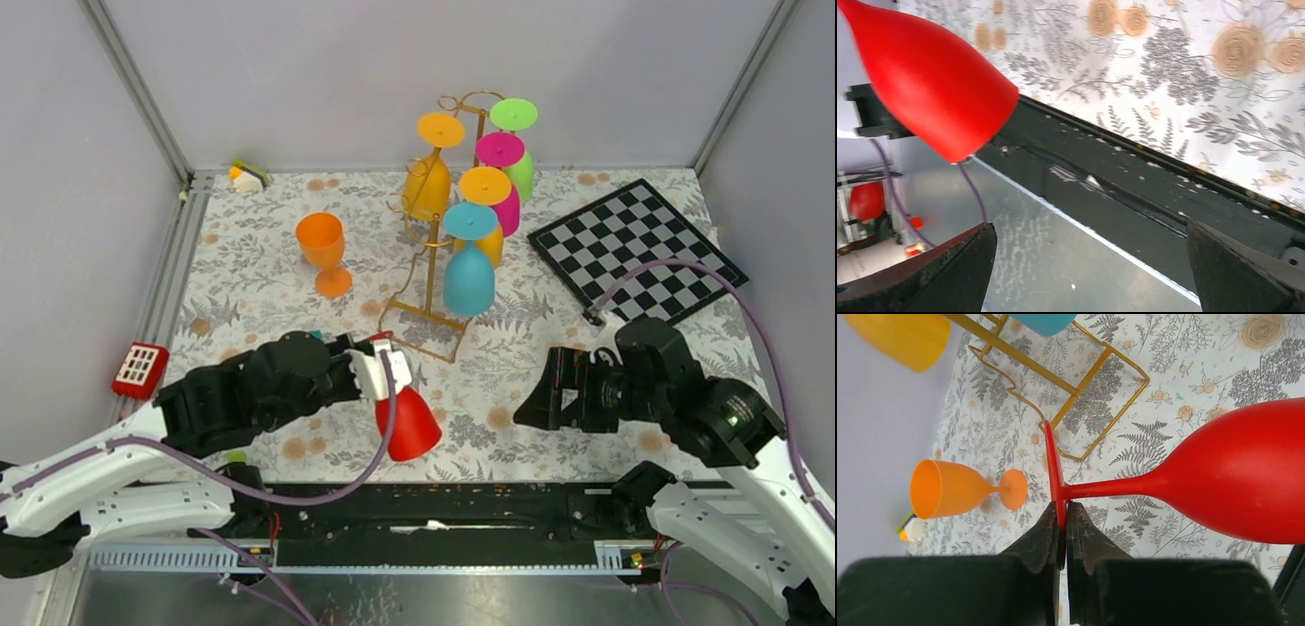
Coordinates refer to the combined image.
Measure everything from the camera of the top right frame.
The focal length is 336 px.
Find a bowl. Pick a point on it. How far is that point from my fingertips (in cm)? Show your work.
Where the fingertips would meet: at (1090, 228), depth ~ 14.9 cm
Bowl: at (927, 75), depth ~ 21.9 cm
Ahead = object depth - fingertip depth = 21.9 - 14.9 = 7.0 cm
Right of the fingertips ~ -10.7 cm
Down from the fingertips ~ -9.2 cm
Total distance = sqrt(ahead**2 + right**2 + down**2) = sqrt(7.0**2 + (-10.7)**2 + (-9.2)**2) = 15.8 cm
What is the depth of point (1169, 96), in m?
0.325
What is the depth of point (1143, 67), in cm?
33.4
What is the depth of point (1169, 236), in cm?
36.4
